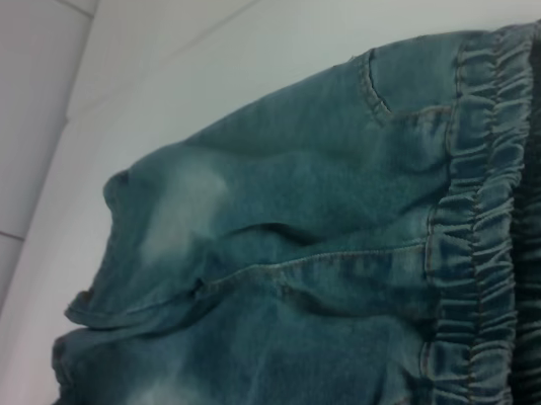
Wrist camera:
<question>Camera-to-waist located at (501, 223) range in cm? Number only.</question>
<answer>27.7</answer>
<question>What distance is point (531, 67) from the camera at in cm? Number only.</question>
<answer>28.9</answer>
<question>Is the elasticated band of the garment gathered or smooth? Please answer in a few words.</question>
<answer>Gathered</answer>
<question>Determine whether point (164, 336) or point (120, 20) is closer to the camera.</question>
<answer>point (164, 336)</answer>
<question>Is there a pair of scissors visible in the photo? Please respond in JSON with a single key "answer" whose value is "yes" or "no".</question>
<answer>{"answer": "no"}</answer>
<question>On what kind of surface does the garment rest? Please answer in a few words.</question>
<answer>On a white surface</answer>
